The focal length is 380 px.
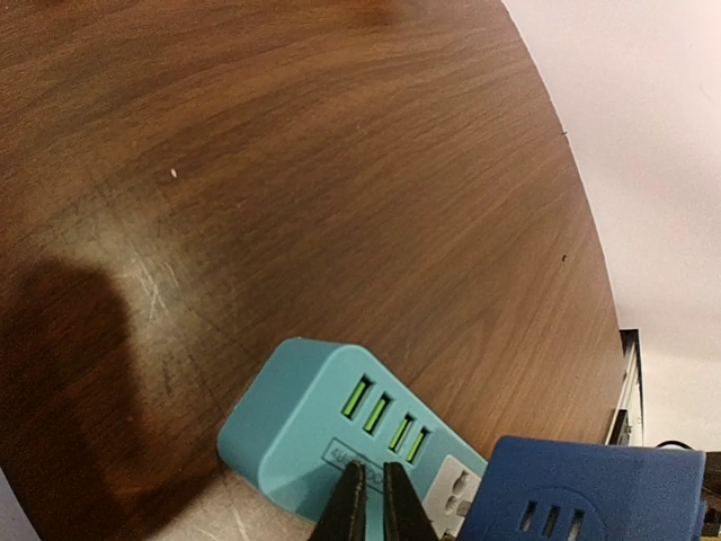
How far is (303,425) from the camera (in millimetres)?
88

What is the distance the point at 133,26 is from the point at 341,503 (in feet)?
0.497

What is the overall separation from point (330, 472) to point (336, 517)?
0.086 ft

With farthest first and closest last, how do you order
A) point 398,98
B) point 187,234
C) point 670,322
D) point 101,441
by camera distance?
1. point 670,322
2. point 398,98
3. point 187,234
4. point 101,441

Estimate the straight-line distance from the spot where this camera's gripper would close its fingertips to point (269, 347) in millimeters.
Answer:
52

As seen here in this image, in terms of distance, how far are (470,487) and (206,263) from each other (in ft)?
0.410

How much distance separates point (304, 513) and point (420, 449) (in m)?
0.045

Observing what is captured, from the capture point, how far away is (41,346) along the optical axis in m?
0.072

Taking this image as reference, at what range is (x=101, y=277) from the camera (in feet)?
0.279

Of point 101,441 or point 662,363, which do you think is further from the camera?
point 662,363

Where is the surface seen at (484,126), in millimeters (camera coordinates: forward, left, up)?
(219, -72, 98)

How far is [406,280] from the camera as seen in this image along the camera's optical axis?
15.9 centimetres

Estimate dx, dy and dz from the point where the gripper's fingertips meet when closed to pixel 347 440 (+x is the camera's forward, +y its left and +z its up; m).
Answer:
(0.003, 0.007, 0.010)

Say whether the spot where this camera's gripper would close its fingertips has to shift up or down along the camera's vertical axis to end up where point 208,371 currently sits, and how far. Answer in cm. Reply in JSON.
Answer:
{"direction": "up", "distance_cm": 2.7}

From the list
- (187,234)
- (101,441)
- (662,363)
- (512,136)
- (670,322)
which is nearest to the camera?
(101,441)

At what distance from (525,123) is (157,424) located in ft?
0.986

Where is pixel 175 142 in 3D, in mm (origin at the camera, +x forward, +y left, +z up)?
(101, 60, 43)

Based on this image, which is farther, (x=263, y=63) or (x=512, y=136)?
(x=512, y=136)

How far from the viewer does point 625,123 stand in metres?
0.305

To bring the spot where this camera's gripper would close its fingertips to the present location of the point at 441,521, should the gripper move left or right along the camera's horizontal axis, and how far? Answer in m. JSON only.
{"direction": "right", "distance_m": 0.025}

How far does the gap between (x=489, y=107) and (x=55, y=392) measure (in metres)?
0.267

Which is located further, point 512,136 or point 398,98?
point 512,136

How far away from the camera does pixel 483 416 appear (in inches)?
7.46

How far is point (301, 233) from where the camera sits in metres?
0.128

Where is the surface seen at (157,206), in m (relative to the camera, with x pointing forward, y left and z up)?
(0.097, 0.062, 0.022)

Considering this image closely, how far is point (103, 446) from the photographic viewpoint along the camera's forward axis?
3.12 inches

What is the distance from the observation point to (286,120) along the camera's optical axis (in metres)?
0.127
